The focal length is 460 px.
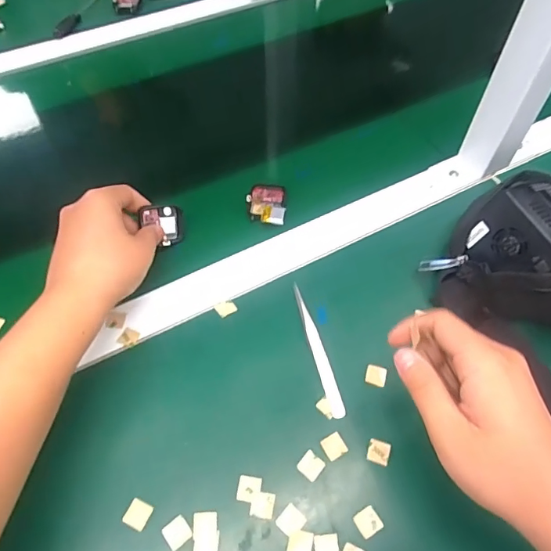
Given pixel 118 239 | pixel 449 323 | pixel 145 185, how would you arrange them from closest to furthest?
pixel 449 323
pixel 118 239
pixel 145 185

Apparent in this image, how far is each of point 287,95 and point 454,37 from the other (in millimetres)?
551

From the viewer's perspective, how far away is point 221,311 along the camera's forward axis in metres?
0.401

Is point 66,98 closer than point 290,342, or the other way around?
point 290,342

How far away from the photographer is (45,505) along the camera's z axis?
308mm

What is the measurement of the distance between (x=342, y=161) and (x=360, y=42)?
684 millimetres

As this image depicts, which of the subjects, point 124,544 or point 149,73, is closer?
point 124,544

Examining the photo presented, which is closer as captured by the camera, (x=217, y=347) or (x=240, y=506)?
(x=240, y=506)

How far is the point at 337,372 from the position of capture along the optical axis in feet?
1.213

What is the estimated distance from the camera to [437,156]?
0.684m

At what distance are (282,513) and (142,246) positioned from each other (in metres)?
0.228

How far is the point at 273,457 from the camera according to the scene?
33.8 centimetres

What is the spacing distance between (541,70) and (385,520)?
38.2cm

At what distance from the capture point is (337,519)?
0.316 m

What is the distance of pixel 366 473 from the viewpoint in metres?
0.333

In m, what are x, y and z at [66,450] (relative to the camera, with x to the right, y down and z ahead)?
(-0.148, 0.124, 0.328)

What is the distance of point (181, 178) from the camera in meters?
1.185

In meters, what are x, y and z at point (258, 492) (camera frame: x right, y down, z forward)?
(-0.012, 0.152, 0.325)

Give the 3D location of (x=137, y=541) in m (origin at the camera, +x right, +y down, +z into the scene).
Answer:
(-0.091, 0.176, 0.307)

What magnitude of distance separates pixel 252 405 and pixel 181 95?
2.979 ft

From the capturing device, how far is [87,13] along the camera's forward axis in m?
0.666

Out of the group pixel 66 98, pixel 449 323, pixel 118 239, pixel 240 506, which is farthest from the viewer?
pixel 66 98

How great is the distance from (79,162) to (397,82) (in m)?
0.862
